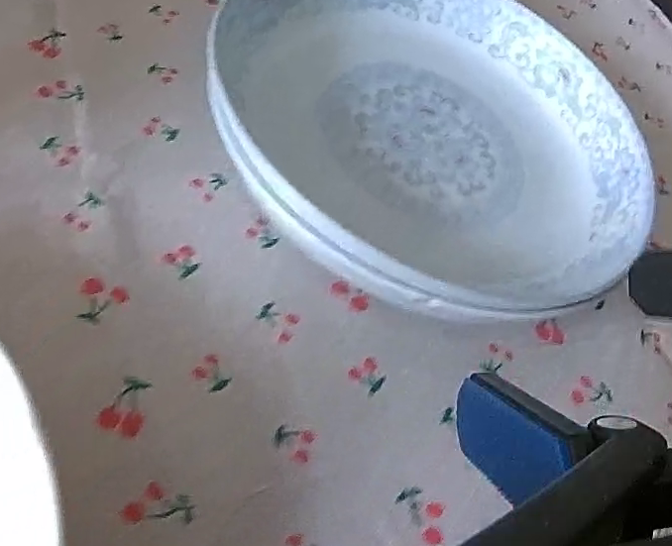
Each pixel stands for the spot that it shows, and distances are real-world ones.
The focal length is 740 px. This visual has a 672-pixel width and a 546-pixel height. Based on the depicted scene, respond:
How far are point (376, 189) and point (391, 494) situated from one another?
0.103 m

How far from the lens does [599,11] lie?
43.5cm

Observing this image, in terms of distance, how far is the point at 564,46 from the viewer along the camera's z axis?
0.311 metres

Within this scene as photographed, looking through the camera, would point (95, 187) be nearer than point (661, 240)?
Yes

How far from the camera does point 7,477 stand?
15.3cm

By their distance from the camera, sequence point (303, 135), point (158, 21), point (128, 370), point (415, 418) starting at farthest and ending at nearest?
point (158, 21) → point (303, 135) → point (415, 418) → point (128, 370)

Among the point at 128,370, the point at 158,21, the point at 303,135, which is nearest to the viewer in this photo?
the point at 128,370

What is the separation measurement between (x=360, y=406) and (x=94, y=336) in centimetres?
8.2

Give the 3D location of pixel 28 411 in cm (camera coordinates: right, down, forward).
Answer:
(-6.9, 3.3, 15.6)

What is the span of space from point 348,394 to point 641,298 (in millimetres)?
91

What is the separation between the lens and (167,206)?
0.242 meters

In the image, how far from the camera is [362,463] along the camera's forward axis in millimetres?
210

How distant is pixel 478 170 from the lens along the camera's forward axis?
0.911 feet

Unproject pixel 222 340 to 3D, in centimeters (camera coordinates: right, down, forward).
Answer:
(-3.4, 2.0, 22.0)

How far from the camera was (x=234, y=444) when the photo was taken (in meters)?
0.202

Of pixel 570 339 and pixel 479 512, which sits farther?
pixel 570 339

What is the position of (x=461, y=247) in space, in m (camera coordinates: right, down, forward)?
(0.044, -0.008, 0.254)

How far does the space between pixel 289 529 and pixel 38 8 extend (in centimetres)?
22.9

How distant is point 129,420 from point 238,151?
86 millimetres

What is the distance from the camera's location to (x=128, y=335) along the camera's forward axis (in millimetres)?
209

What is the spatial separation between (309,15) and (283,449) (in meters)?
0.179

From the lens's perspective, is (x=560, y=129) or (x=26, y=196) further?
(x=560, y=129)

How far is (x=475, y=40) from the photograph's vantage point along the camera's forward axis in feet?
1.053
